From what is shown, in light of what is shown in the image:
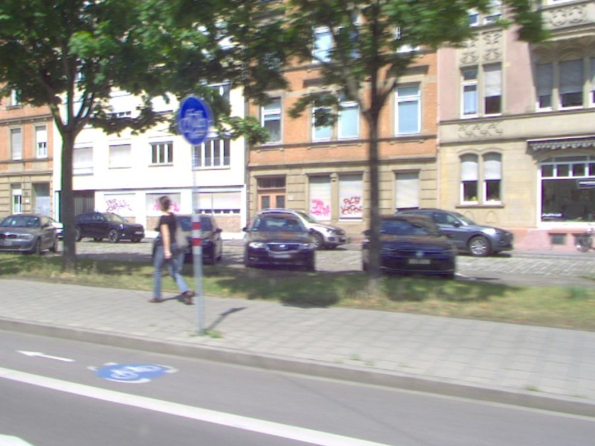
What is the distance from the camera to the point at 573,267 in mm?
18431

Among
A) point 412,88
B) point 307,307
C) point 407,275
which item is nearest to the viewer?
point 307,307

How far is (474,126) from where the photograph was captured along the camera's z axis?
25.4 m

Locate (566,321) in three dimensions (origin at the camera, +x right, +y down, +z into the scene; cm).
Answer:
(347, 124, 819)

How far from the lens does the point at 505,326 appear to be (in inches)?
314

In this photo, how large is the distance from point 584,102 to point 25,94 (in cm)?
2065

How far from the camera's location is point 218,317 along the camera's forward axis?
8386mm

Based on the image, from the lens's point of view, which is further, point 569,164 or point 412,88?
point 412,88

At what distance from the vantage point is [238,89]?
34.9 feet

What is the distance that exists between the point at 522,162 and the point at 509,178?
0.80 metres

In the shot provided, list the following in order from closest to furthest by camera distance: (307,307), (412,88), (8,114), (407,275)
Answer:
1. (307,307)
2. (407,275)
3. (412,88)
4. (8,114)

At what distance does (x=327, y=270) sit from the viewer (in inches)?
623

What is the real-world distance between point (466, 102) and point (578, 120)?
4.31 meters

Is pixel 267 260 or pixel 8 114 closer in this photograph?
pixel 267 260

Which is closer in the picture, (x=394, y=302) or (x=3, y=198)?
(x=394, y=302)

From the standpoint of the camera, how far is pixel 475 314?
8.55 meters

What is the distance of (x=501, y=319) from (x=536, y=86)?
60.1 ft

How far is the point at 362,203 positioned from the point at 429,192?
3082 mm

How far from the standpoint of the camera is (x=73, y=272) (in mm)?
12457

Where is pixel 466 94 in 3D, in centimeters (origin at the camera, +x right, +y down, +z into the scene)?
(699, -519, 2583)

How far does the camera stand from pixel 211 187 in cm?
3101

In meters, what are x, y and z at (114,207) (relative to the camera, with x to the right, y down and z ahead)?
(-10.78, -0.89, 33.89)

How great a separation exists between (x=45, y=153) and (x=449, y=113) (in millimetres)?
24819
